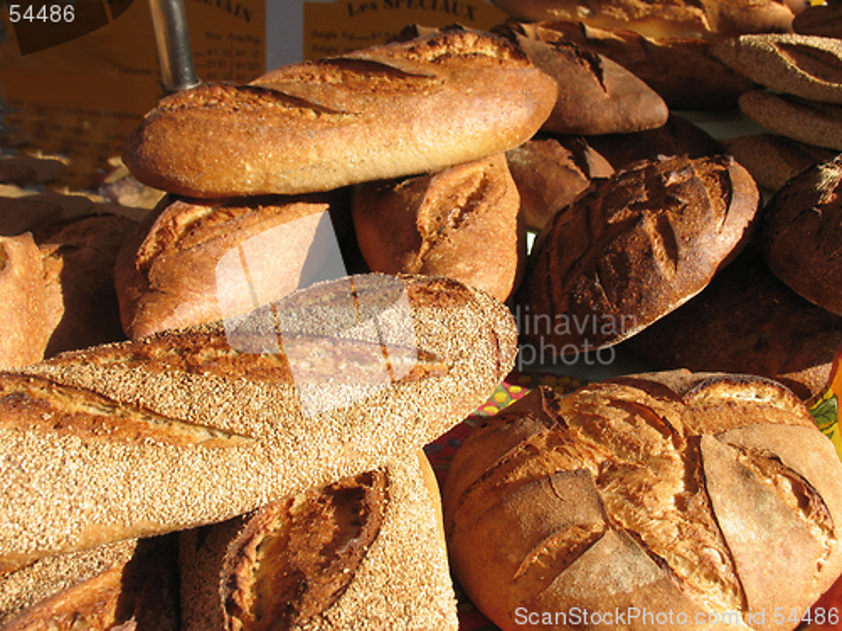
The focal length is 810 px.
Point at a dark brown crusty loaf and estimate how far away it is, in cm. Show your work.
Pixel: (346, 118)
Edge pixels: (123, 159), (554, 84)
Size in the image = √((554 - 123)² + (159 - 84)²) = 437 px
Physical size ≈ 31.0 cm
Distance = focal length · physical size / size in the image = 810 · 31.0 / 437 = 57.5 cm
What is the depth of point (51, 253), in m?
0.58
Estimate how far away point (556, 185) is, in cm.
67.1
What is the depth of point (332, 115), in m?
0.57
